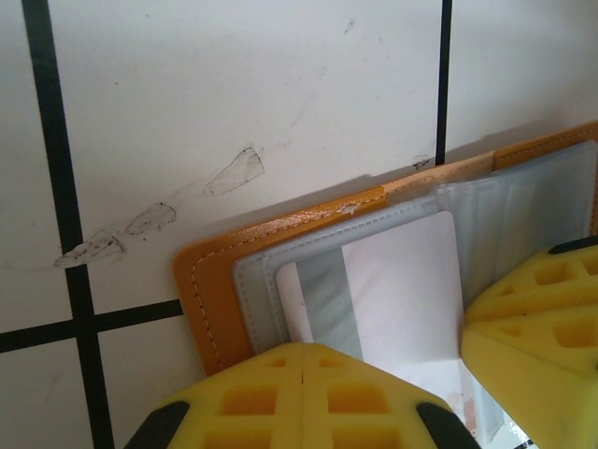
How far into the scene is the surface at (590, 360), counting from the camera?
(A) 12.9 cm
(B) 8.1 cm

B

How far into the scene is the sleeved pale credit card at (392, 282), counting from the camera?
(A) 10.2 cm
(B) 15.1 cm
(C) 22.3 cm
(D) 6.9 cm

A

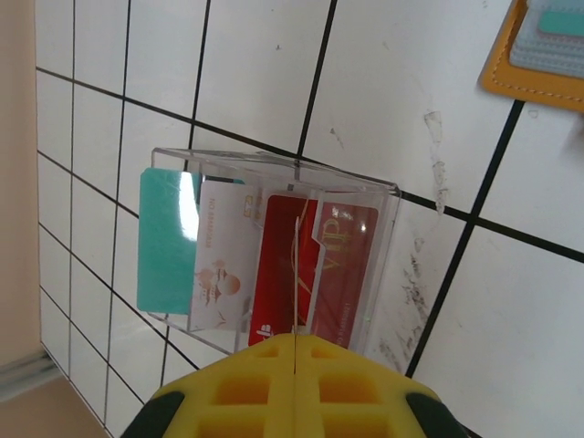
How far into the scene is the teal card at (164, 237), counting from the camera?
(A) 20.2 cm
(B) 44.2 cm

A

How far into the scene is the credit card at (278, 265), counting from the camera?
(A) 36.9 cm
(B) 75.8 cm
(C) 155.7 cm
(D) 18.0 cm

D

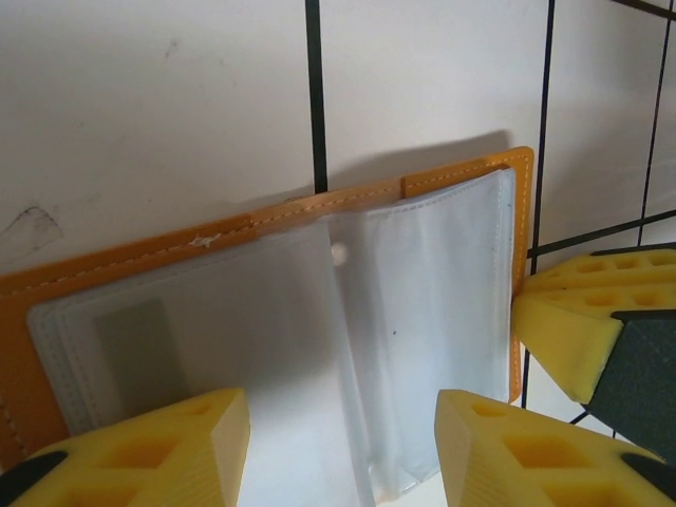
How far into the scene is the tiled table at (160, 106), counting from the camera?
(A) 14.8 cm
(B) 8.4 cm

B

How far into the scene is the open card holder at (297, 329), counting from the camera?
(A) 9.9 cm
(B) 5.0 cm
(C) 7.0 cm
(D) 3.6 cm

A

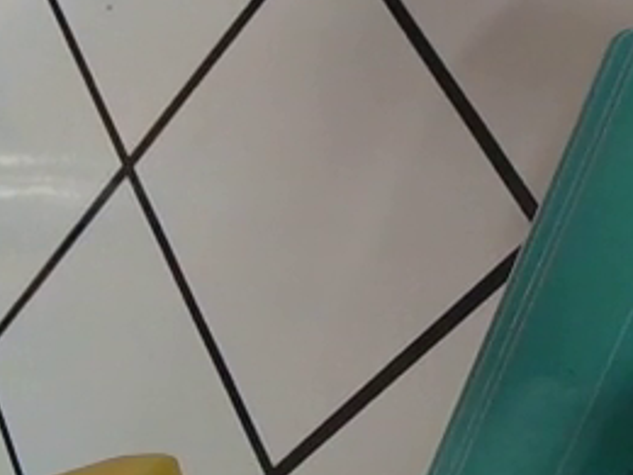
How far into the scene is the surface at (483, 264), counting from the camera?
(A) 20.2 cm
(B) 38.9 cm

A

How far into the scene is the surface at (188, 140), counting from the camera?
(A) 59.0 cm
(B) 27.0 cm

B

